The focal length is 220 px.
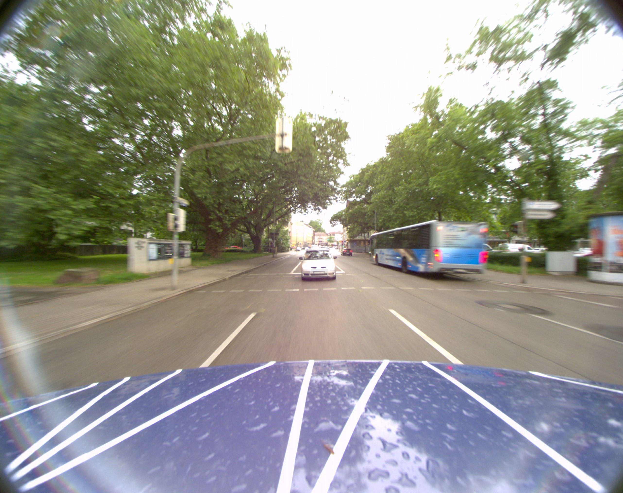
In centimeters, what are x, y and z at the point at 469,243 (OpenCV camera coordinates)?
(703, -13, 981)

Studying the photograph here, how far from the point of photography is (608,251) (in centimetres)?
984

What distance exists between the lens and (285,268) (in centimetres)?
1766

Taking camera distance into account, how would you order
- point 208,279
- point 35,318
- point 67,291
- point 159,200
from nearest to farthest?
point 35,318 < point 67,291 < point 208,279 < point 159,200

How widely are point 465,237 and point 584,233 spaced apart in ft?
30.1

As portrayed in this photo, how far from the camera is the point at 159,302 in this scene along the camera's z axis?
7.07 m

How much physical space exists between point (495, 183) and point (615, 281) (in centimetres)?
954

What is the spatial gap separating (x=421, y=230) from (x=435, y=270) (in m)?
2.57

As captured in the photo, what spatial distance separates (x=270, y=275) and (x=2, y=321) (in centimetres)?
994

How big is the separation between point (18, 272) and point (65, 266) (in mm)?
3129

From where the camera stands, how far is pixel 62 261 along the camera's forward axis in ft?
64.0

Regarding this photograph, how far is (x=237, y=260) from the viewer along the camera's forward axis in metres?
22.6

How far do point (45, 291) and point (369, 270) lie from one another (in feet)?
51.9

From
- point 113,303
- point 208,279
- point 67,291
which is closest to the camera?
point 113,303

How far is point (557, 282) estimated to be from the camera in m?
10.9

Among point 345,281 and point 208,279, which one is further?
point 208,279

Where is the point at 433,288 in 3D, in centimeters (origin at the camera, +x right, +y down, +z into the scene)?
(513, 174, 923)

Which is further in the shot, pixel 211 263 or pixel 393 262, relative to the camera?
pixel 211 263

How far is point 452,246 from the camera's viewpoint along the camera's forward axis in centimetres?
985

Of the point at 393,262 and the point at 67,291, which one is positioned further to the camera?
the point at 393,262

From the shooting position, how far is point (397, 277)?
12230 mm

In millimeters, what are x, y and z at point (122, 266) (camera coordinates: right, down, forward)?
(-13008, 1410, 15188)

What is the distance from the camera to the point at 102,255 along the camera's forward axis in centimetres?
2640
